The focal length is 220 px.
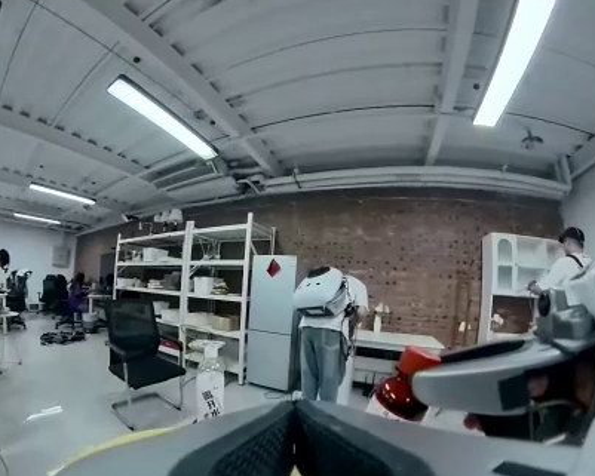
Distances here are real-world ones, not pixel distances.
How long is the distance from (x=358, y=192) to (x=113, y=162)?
3.32 meters

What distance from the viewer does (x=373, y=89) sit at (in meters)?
1.82

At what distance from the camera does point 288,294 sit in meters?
2.22

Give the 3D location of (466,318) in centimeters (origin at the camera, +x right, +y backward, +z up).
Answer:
(167.1, -181.6, -69.8)

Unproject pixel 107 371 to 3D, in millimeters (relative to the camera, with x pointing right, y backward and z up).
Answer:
(-2284, -1831, -1468)

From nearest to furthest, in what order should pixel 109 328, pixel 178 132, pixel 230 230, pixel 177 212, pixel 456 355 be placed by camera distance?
1. pixel 456 355
2. pixel 109 328
3. pixel 178 132
4. pixel 230 230
5. pixel 177 212

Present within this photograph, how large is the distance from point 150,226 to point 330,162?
3.01 meters

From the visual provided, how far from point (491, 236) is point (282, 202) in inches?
100.83

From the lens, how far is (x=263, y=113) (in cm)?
221.7

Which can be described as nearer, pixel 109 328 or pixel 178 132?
pixel 109 328

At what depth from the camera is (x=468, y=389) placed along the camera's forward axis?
99mm

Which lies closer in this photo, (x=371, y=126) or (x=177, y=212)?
(x=371, y=126)

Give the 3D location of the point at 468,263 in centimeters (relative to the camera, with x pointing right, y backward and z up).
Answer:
(196.0, -225.5, -20.2)

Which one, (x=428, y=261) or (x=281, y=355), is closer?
(x=281, y=355)

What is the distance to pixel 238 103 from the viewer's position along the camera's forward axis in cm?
206.4

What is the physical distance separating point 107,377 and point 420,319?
3657mm

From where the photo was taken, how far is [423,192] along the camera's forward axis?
2.62 m

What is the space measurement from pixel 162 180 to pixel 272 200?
5.544ft

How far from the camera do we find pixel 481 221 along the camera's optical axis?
7.588 feet

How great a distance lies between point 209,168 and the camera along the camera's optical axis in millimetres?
2831

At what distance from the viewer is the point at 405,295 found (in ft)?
7.84

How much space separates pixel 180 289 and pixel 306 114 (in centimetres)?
265.3

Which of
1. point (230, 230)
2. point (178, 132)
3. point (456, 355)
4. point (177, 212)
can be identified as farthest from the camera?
point (177, 212)
